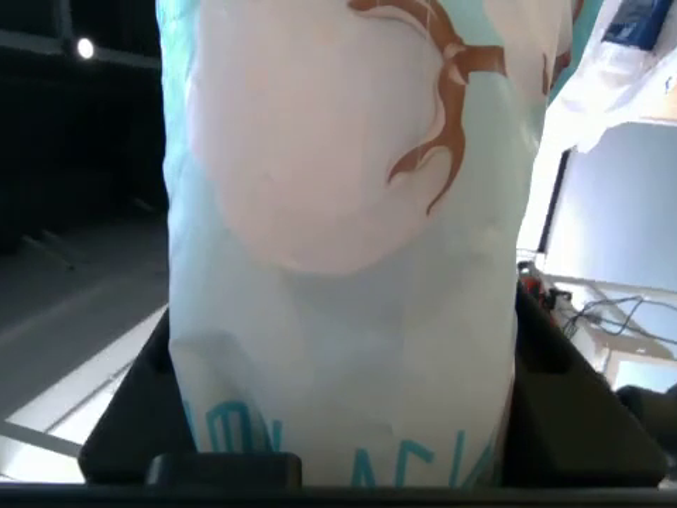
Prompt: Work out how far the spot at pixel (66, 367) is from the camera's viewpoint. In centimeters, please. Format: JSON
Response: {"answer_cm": 248.5}

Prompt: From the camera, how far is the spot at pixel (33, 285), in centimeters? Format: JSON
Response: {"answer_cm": 317.4}

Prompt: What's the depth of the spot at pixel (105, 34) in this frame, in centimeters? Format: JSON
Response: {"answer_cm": 373.7}

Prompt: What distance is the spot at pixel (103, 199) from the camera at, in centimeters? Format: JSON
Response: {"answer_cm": 453.2}

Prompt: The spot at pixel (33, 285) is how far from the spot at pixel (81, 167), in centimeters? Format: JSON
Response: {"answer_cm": 138.5}

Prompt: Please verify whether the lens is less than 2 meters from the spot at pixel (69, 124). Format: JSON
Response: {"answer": false}

